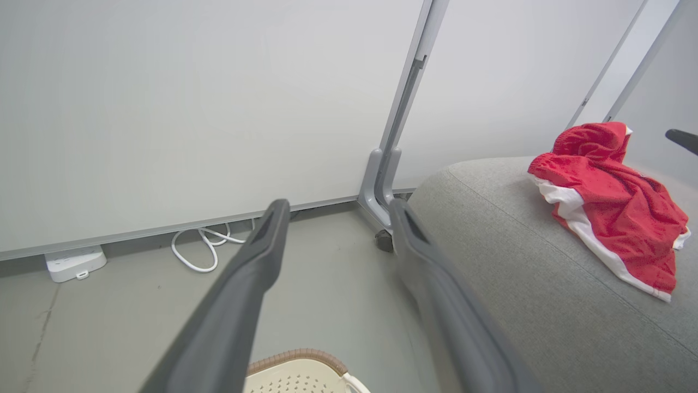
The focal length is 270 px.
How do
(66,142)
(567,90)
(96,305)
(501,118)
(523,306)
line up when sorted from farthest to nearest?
(567,90), (501,118), (96,305), (66,142), (523,306)

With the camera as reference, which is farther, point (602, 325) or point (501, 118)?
point (501, 118)

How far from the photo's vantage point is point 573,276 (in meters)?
0.333

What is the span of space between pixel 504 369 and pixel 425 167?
932mm

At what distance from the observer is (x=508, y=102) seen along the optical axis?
3.141ft

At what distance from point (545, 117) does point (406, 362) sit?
1176 millimetres

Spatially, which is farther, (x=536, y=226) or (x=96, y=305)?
(x=96, y=305)

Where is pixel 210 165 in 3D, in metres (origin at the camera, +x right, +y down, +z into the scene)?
(-0.287, -0.047, 0.550)

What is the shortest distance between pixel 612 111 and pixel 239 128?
4.972 feet

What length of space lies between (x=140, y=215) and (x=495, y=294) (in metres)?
0.671

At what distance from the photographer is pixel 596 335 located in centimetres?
30.1

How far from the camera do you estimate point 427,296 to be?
66 mm

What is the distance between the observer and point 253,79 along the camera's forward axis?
0.500 m

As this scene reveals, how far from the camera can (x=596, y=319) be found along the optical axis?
304 millimetres

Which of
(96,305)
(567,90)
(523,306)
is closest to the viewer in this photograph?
(523,306)

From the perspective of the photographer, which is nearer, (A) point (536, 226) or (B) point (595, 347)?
(B) point (595, 347)

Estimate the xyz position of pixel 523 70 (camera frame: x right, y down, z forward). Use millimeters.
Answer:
(596, -402, 890)

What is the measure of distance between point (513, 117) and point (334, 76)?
811mm

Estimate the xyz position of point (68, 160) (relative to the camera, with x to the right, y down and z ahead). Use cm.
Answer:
(-46.6, -4.5, 41.9)

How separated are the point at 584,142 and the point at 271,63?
556 millimetres

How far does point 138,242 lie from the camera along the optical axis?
616 mm

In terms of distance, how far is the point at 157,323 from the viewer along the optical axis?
1.573ft

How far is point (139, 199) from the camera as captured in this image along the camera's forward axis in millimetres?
514
